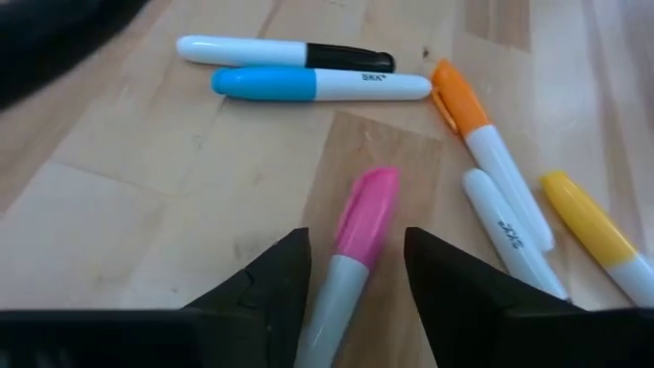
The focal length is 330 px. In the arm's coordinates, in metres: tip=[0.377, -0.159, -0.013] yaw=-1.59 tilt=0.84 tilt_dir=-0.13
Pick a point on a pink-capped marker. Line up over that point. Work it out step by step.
Pink-capped marker: pixel (364, 221)
Spot straight below the gripper: (359, 244)
Gap right in the image ≈ -0.001 m
Gap up in the image ≈ 0.005 m
Image right, in the arm's axes = (cos(yaw), sin(yaw)) = (cos(-1.59), sin(-1.59)) = (-0.019, -1.000)
Image up, in the arm's axes = (-sin(yaw), cos(yaw)) = (1.000, -0.019)
Move = gap right × image right + gap up × image up = -0.001 × (-0.019, -1.000) + 0.005 × (1.000, -0.019) = (0.005, 0.001) m
Goal = tip + move = (0.377, -0.159) + (0.005, 0.001) = (0.382, -0.158) m
Length of the move = √(0.005² + 0.001²) = 0.005 m
Lined up before moving (within 0.02 m)? 0.005 < 0.02, so yes
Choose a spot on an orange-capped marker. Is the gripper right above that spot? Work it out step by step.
Orange-capped marker: pixel (453, 93)
Spot straight below the gripper: (359, 244)
Gap right in the image ≈ 0.040 m
Gap up in the image ≈ 0.063 m
Image right, in the arm's axes = (cos(yaw), sin(yaw)) = (cos(-1.59), sin(-1.59)) = (-0.019, -1.000)
Image up, in the arm's axes = (-sin(yaw), cos(yaw)) = (1.000, -0.019)
Move = gap right × image right + gap up × image up = 0.040 × (-0.019, -1.000) + 0.063 × (1.000, -0.019) = (0.062, -0.041) m
Goal = tip + move = (0.377, -0.159) + (0.062, -0.041) = (0.439, -0.200) m
Length of the move = √(0.062² + (-0.041)²) = 0.074 m
Lined up (within 0.02 m)? 0.074 ≥ 0.02, so no
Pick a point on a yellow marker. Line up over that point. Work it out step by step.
Yellow marker: pixel (587, 220)
Spot straight below the gripper: (359, 244)
Gap right in the image ≈ 0.080 m
Gap up in the image ≈ 0.010 m
Image right, in the arm's axes = (cos(yaw), sin(yaw)) = (cos(-1.59), sin(-1.59)) = (-0.019, -1.000)
Image up, in the arm's axes = (-sin(yaw), cos(yaw)) = (1.000, -0.019)
Move = gap right × image right + gap up × image up = 0.080 × (-0.019, -1.000) + 0.010 × (1.000, -0.019) = (0.008, -0.080) m
Goal = tip + move = (0.377, -0.159) + (0.008, -0.080) = (0.385, -0.239) m
Length of the move = √(0.008² + (-0.080)²) = 0.080 m
Lined up before moving (within 0.02 m)? 0.080 ≥ 0.02, so no
